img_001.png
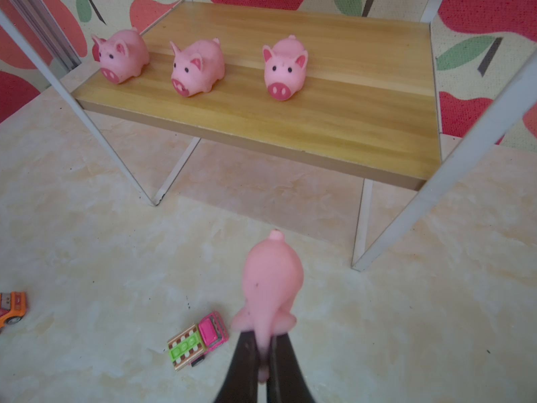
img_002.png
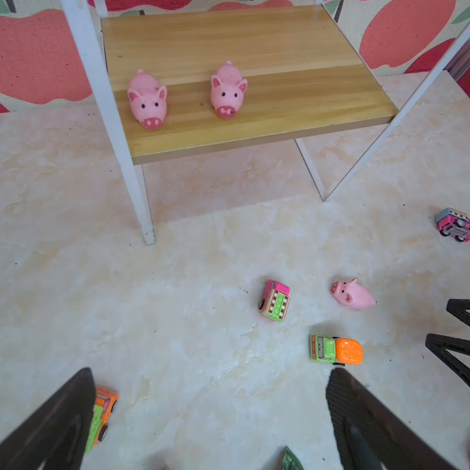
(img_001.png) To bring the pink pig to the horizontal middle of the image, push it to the right.
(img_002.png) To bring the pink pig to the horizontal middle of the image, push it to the right.
